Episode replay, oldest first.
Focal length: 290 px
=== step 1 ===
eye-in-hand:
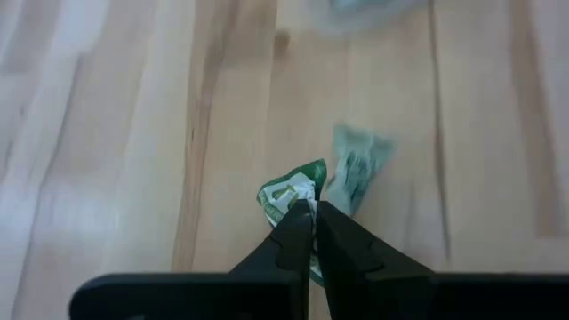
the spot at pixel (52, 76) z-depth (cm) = 24
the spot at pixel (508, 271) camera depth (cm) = 13
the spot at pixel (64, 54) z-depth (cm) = 25
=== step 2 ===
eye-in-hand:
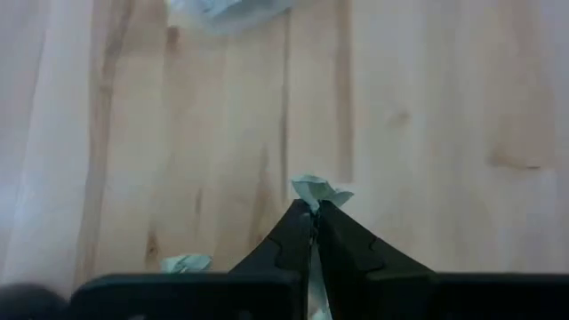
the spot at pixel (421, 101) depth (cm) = 23
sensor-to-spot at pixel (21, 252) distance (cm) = 22
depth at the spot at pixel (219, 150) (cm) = 23
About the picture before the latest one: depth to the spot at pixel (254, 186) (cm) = 17
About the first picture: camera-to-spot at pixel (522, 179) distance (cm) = 14
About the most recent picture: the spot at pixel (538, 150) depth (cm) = 22
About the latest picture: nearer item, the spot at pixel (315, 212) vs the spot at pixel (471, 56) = spot at pixel (315, 212)
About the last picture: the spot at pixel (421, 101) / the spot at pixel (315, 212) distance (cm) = 18
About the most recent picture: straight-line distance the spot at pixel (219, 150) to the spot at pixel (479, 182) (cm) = 20
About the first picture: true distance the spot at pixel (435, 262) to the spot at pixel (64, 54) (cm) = 32
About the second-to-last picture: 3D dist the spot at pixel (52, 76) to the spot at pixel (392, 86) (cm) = 27
